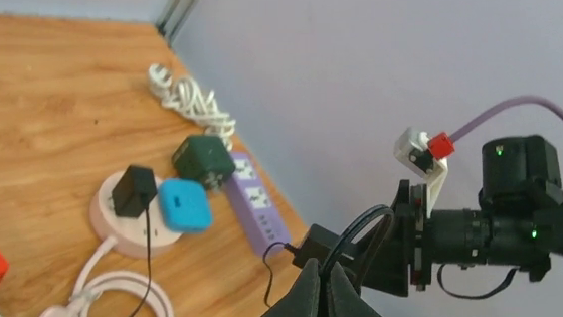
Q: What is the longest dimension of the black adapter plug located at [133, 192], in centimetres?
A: 6.0 cm
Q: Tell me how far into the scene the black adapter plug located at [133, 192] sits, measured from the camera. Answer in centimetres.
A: 43.0 cm
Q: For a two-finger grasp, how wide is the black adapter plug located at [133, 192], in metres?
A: 0.040 m
